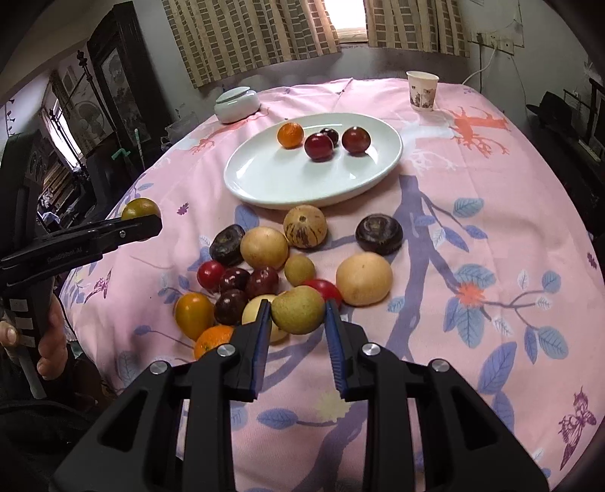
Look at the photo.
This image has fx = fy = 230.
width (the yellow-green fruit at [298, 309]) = 3 centimetres.
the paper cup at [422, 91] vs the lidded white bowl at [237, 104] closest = The paper cup.
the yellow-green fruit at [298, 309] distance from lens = 11 centimetres.
